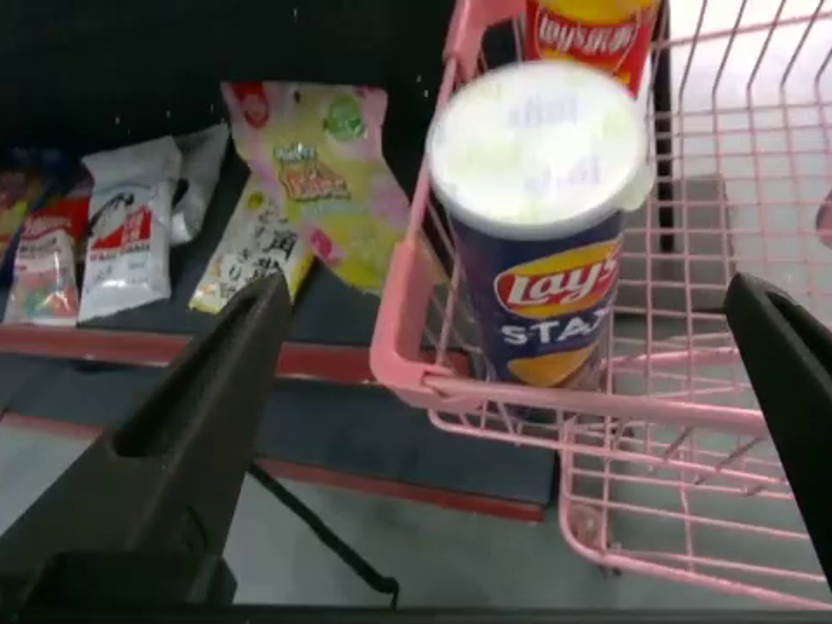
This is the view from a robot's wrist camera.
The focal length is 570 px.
how wide would u say the white lid at (538,136) is
[inches] Use a full sentence.

The true width of the white lid at (538,136) is 2.7 inches.

